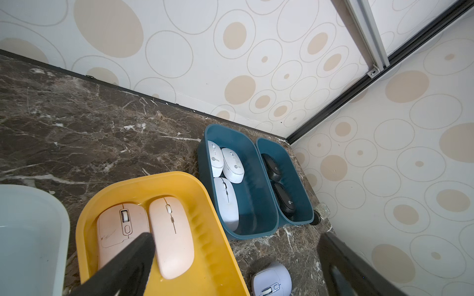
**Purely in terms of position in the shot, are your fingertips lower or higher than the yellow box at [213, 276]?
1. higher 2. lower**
1.

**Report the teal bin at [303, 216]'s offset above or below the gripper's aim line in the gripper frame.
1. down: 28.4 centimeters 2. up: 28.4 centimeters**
1.

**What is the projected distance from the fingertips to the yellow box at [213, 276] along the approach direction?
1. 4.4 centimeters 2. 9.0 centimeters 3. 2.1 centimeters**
2.

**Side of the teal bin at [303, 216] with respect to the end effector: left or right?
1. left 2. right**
2.

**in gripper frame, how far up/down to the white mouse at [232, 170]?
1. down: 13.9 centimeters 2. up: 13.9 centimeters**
1.

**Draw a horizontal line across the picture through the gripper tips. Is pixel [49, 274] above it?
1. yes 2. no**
2.

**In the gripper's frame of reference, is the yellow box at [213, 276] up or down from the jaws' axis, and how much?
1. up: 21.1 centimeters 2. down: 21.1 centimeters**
2.

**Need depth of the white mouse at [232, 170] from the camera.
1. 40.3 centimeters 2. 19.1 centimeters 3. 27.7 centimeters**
1.

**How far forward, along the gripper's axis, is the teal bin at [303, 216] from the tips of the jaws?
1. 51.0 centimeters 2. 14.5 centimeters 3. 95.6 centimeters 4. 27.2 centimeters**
4.

